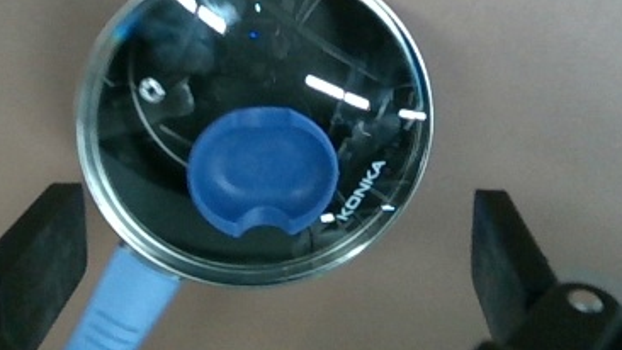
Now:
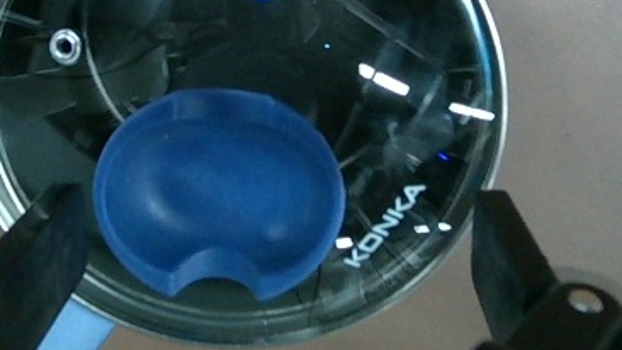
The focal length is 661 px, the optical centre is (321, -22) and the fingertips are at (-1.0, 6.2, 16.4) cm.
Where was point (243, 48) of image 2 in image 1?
[255, 82]
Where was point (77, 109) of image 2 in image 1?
[126, 131]
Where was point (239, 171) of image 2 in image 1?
[273, 157]
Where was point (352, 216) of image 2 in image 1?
[342, 181]
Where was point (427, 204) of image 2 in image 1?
[387, 174]
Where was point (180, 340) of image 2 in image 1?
[230, 286]
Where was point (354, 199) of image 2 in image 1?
[342, 171]
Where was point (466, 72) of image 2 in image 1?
[406, 87]
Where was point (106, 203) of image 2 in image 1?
[194, 182]
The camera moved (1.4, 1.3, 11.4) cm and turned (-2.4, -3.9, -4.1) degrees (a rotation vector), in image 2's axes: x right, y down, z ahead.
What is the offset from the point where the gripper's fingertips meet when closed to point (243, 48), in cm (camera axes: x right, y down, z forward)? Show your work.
Same point in image 1: (255, 82)
Lens distortion: small
Corrected for the turn = (255, 82) rotated by (2.4, 3.9, 4.1) degrees = (294, 50)
Parallax in x = 294 - 243 = 51 px
Pixels from centre = 294 - 321 = -27 px
Depth = (focal length · move right - pixels from centre · move ahead) / parallax = (661 · 1.4 - (-27) · 11.4) / 51 = (925.4 - (-307.8)) / 51 = 1233.2 / 51 = 24.2 cm
Right of the camera = (x - centre x) · depth / focal length = (243 - 321) · 24.2 / 661 = -2.9 cm
Down from the camera = (y - centre y) · depth / focal length = (48 - (-22)) · 24.2 / 661 = 2.6 cm
Offset = (right, down, depth) - fingertips = (-2.9, 2.6, 24.2) - (-1.0, 6.2, 16.4) = (-1.9, -3.6, 7.8) cm
Would the fingertips close on that exact spot? no
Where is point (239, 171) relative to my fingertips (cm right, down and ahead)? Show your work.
Same point in image 1: (273, 157)
Lens distortion: small
Corrected for the turn = (273, 157) rotated by (2.4, 3.9, 4.1) degrees = (307, 125)
Parallax in x = 307 - 239 = 68 px
Pixels from centre = 307 - 321 = -14 px
Depth = (focal length · move right - pixels from centre · move ahead) / parallax = (661 · 1.4 - (-14) · 11.4) / 68 = (925.4 - (-159.6)) / 68 = 1085 / 68 = 16.0 cm
Right of the camera = (x - centre x) · depth / focal length = (239 - 321) · 16.0 / 661 = -2.0 cm
Down from the camera = (y - centre y) · depth / focal length = (171 - (-22)) · 16.0 / 661 = 4.7 cm
Offset = (right, down, depth) - fingertips = (-2.0, 4.7, 16.0) - (-1.0, 6.2, 16.4) = (-1.0, -1.5, -0.4) cm
Would the fingertips close on that exact spot? maybe
